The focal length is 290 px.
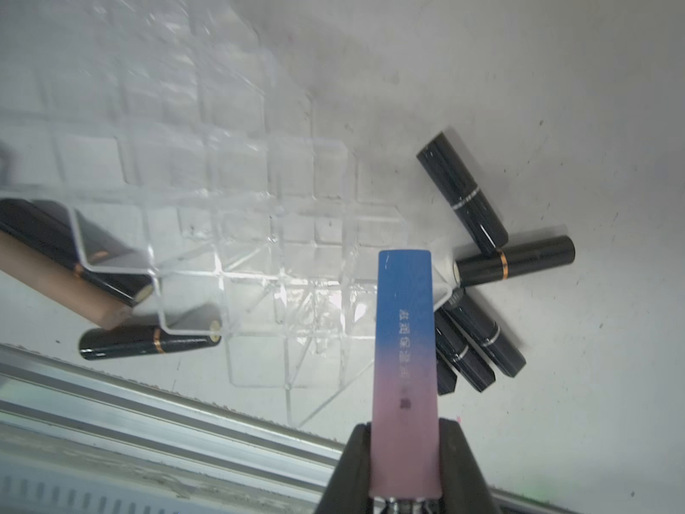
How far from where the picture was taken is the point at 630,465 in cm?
22.6

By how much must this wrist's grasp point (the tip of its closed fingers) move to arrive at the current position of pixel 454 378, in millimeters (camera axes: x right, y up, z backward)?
(62, -29, -108)

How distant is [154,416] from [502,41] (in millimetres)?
339

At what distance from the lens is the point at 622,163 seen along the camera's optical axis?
16.6 cm

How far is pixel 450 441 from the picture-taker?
0.073m

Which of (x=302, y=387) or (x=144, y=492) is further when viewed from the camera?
(x=144, y=492)

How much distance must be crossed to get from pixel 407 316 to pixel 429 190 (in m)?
0.113

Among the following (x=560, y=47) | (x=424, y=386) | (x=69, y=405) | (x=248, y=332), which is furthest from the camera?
(x=69, y=405)

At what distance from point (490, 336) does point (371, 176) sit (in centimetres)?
13.0

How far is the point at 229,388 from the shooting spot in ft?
0.758

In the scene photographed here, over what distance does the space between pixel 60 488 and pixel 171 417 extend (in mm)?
104

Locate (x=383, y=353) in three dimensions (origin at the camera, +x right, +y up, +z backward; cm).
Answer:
(1.4, -2.9, -9.0)

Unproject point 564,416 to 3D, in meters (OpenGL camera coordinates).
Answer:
(0.192, -0.129, -0.216)

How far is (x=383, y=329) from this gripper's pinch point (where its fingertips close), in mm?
33

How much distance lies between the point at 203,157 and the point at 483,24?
0.177 metres

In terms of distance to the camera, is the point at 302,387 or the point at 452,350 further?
the point at 302,387

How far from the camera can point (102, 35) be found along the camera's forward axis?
0.579ft

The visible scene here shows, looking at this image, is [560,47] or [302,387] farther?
[302,387]

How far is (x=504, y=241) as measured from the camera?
170mm

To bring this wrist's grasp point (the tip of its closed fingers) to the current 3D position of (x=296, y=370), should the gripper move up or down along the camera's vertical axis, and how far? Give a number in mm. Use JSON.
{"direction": "down", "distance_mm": 27}

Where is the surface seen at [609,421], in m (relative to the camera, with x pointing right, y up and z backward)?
(0.237, -0.138, -0.215)

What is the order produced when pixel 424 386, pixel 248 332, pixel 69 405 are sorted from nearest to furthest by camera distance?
1. pixel 424 386
2. pixel 248 332
3. pixel 69 405

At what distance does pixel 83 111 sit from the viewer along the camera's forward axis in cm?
18.6

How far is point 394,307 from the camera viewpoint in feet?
0.305

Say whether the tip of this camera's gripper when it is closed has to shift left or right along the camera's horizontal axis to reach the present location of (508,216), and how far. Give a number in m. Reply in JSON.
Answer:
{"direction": "right", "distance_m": 0.093}

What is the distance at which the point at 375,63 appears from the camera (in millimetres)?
168

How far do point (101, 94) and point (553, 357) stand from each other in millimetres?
336
